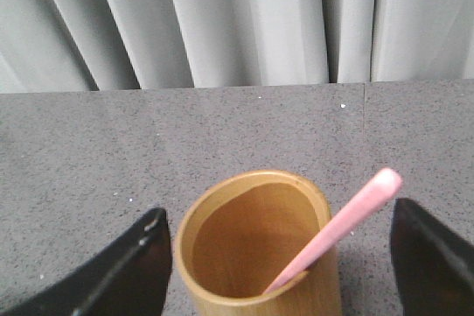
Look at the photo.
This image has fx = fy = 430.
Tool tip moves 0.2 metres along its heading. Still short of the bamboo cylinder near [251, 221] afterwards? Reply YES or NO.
NO

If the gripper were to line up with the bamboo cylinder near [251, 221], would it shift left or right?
left

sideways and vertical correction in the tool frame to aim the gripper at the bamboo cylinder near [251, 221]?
left by 0.020 metres, down by 0.081 metres

